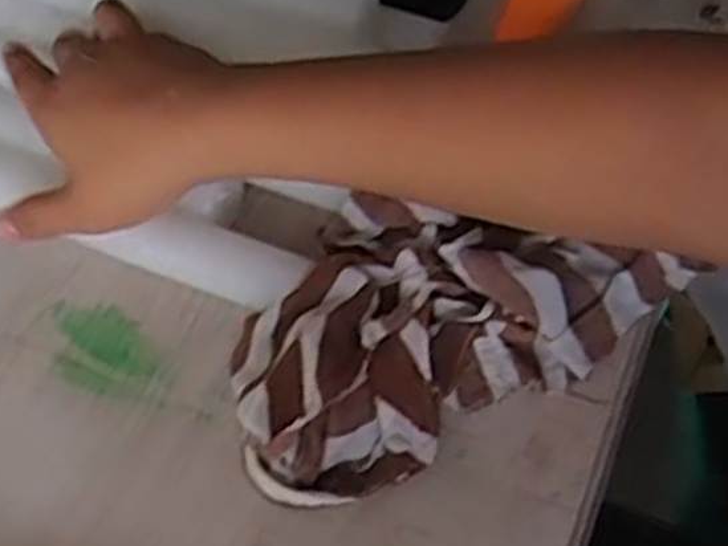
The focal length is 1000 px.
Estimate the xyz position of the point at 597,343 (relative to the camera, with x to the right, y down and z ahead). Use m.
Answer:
(0.101, 0.031, 0.423)

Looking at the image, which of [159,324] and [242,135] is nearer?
[242,135]

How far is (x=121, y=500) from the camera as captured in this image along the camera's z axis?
16.68 inches

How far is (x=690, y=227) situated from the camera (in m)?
0.352

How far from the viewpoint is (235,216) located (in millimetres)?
468

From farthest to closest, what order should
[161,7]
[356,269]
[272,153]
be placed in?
[161,7]
[356,269]
[272,153]

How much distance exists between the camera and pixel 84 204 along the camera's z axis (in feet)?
1.406

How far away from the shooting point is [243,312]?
1.486 ft

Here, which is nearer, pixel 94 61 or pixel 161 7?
pixel 94 61

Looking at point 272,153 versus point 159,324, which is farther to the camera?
point 159,324

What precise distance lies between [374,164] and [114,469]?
0.172 m

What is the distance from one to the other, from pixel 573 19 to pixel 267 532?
306 mm

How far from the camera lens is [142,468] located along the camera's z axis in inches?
16.92

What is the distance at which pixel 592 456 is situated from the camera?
0.411 metres

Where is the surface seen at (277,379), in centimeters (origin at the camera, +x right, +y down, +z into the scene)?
(-3.4, 4.4, 41.2)

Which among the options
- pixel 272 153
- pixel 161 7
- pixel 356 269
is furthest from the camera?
pixel 161 7

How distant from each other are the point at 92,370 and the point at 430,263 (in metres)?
0.159

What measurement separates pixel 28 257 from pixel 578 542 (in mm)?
284

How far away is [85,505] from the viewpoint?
0.425 m

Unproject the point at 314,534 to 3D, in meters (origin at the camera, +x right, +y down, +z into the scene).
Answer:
(-0.019, 0.106, 0.404)

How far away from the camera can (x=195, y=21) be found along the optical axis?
19.75 inches

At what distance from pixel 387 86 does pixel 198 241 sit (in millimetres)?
130

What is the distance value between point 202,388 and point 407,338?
9.6cm
